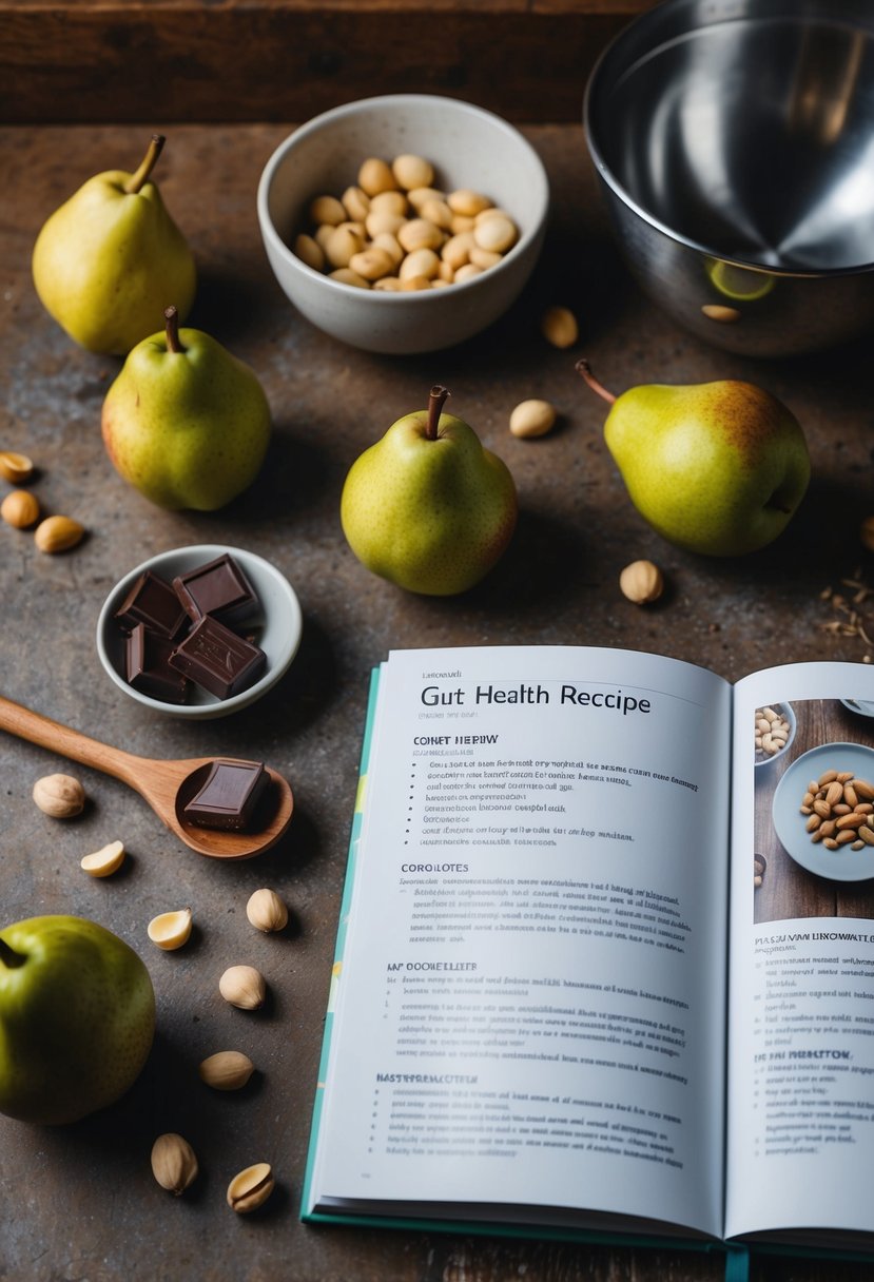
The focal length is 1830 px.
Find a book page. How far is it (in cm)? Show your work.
Location: (536, 944)
Edge pixels: (510, 1205), (562, 652)
Size in pixels = √((562 - 510)² + (1205 - 652)²) = 555 px
Actual size ≈ 19.8 cm
Distance from the camera = focal length · actual size / size in pixels = 1830 · 19.8 / 555 = 65.3 cm
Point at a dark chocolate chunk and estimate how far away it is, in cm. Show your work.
Location: (218, 659)
Edge pixels: (178, 642), (260, 675)
Size in pixels = √((260 - 178)² + (675 - 642)²) = 88 px
Actual size ≈ 3.4 cm
Distance from the camera = focal length · actual size / size in pixels = 1830 · 3.4 / 88 = 70.7 cm
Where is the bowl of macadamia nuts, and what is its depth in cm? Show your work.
Location: (404, 219)
Edge pixels: (263, 232), (547, 207)
Size in pixels = √((547 - 263)² + (232 - 207)²) = 285 px
Actual size ≈ 12.8 cm
Distance from the camera = focal length · actual size / size in pixels = 1830 · 12.8 / 285 = 82.2 cm
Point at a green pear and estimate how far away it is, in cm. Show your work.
Location: (707, 461)
Edge pixels: (577, 368), (797, 506)
Size in pixels = √((797 - 577)² + (506 - 368)²) = 260 px
Actual size ≈ 10.3 cm
Distance from the camera = focal length · actual size / size in pixels = 1830 · 10.3 / 260 = 72.5 cm
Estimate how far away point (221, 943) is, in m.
0.68
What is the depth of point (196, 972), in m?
0.68
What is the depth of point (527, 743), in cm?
68.4
